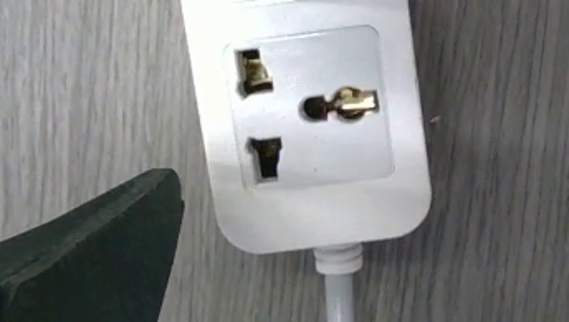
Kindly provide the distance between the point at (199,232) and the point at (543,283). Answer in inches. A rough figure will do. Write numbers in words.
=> Four inches.
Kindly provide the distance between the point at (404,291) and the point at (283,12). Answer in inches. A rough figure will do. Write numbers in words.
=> Three inches.
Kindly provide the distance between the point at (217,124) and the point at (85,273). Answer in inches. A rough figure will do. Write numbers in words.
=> Two inches.
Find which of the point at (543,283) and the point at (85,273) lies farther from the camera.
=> The point at (543,283).
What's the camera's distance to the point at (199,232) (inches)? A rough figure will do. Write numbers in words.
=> Eight inches.
